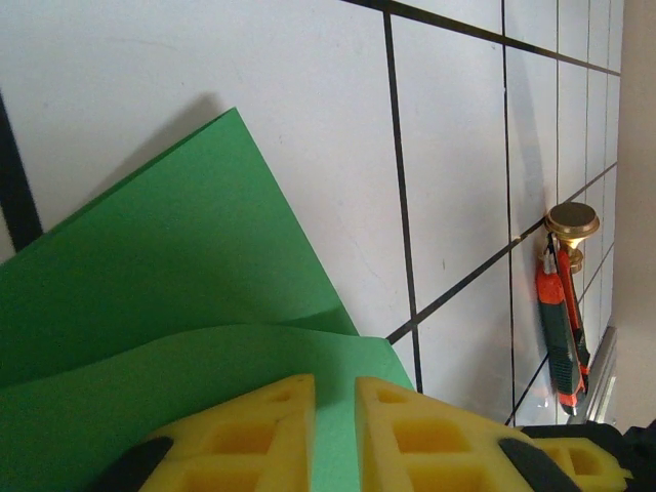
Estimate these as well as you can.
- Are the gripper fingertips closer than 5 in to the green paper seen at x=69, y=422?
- yes
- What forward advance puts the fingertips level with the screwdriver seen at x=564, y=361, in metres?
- 0.147 m
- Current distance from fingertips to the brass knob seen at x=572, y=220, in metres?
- 0.217 m
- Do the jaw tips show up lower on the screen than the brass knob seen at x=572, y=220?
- yes
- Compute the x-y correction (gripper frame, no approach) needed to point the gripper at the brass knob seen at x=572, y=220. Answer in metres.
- right: 0.147 m, then down: 0.021 m
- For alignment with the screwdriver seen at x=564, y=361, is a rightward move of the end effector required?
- yes
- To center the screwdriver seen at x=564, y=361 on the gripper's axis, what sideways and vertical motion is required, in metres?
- right: 0.163 m, then down: 0.122 m
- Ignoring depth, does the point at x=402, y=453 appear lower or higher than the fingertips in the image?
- lower
